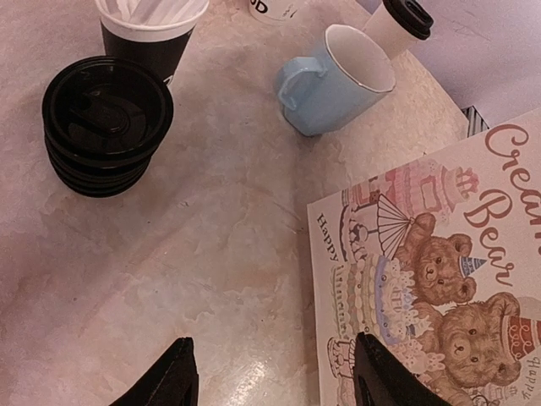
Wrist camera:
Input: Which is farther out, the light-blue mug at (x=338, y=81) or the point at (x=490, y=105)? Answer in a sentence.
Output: It would be the point at (x=490, y=105).
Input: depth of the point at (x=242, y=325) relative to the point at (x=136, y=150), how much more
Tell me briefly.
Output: Around 75 mm deeper.
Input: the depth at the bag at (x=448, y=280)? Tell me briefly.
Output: 156 mm.
